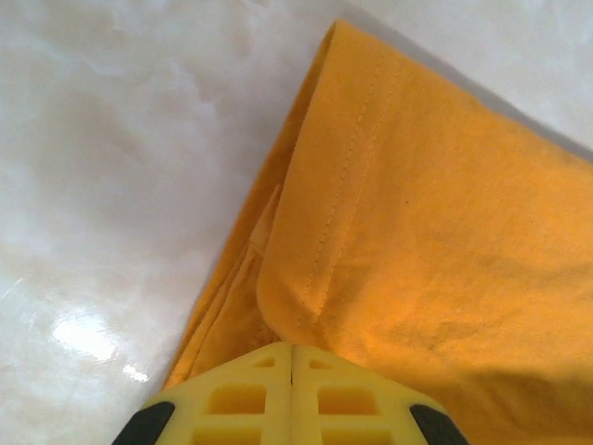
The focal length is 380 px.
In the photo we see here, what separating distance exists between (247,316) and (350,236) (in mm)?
42

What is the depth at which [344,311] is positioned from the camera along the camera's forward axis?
0.12 m

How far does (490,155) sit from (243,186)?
8.2cm

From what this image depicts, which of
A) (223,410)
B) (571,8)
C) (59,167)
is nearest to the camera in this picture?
(223,410)

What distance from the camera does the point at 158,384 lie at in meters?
0.12

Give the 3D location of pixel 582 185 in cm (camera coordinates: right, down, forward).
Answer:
(9.8, -1.3, 13.1)

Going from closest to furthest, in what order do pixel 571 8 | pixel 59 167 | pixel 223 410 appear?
pixel 223 410
pixel 59 167
pixel 571 8

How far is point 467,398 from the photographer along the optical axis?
13.5 centimetres

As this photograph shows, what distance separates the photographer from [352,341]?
12.5 centimetres

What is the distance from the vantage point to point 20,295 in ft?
0.38

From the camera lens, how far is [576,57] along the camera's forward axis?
13.6cm

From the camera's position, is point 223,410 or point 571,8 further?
point 571,8

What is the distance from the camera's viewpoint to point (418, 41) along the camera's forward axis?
126 mm

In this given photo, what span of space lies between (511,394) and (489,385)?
1.0 cm

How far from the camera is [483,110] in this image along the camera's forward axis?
0.12m

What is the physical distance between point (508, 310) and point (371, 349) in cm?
5.0

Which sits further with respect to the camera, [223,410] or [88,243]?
[88,243]

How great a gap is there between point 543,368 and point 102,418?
155 millimetres

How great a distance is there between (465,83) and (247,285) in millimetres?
100

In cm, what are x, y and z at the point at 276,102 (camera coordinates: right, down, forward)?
(-0.6, -3.8, 12.0)

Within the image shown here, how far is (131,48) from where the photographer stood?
11.1 cm

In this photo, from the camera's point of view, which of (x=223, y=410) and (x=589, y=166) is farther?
(x=589, y=166)

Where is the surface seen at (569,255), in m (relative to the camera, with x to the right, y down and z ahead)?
(0.096, 0.012, 0.134)
